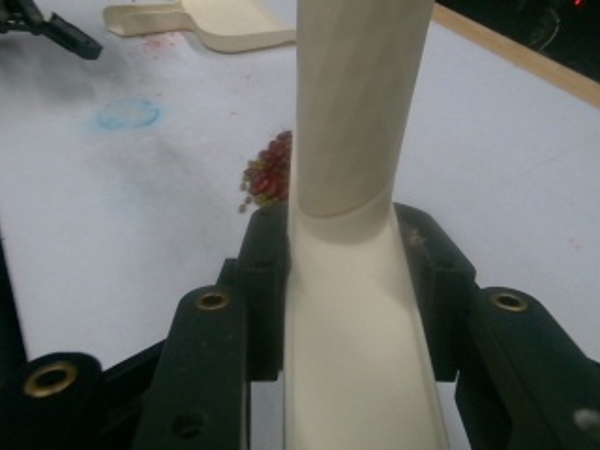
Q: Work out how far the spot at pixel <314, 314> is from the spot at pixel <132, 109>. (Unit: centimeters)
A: I'd say 31.8 centimeters.
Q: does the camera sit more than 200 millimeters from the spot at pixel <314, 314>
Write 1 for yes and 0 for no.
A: 0
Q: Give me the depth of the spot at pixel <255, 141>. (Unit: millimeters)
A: It's roughly 322 millimeters from the lens.
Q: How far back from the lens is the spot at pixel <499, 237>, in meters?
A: Looks like 0.271 meters.
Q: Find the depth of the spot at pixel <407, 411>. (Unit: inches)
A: About 2.6 inches.
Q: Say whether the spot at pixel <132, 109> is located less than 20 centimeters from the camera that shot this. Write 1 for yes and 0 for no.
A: 0
